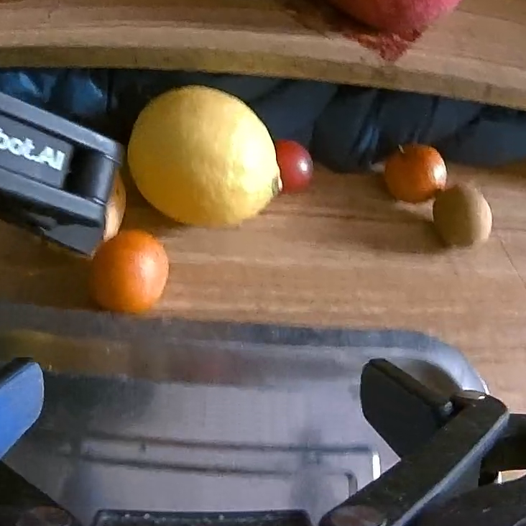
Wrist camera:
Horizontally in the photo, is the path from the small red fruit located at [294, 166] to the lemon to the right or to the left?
left
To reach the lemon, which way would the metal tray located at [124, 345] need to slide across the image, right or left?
right
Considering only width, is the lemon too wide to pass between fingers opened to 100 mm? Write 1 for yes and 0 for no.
0
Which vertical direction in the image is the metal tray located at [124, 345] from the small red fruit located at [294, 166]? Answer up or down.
down
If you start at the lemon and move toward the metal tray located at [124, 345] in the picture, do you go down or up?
down
